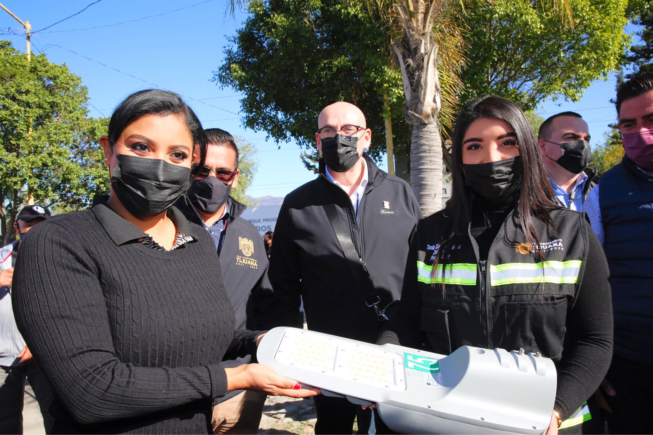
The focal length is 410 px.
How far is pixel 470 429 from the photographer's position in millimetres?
1399

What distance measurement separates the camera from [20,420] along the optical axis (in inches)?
139

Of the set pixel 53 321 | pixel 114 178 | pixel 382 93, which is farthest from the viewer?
pixel 382 93

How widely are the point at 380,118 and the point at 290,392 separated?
14.2 metres

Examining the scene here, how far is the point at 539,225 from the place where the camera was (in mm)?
1757

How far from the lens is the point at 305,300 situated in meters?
2.91

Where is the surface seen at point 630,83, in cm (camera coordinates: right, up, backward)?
(175, 77, -238)

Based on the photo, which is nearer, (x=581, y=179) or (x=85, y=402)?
(x=85, y=402)

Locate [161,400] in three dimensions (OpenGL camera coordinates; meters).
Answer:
(-0.56, -0.62, -1.40)

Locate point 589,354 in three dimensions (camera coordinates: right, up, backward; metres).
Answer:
(1.02, -0.53, -1.61)

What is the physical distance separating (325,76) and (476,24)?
4856 mm

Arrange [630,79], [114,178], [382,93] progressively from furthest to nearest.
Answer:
[382,93] → [630,79] → [114,178]

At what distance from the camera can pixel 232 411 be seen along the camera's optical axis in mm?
2473

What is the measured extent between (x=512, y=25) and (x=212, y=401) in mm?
13138

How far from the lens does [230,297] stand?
102 inches

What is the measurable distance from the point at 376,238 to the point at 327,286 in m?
0.46

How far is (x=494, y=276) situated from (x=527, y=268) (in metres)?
0.13

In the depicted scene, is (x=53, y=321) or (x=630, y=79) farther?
(x=630, y=79)

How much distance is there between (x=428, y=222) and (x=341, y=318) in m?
0.99

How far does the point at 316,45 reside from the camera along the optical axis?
1309cm

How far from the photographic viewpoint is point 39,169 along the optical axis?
1603 cm

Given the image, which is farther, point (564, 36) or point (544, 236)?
point (564, 36)

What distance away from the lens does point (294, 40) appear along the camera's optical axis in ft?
42.4
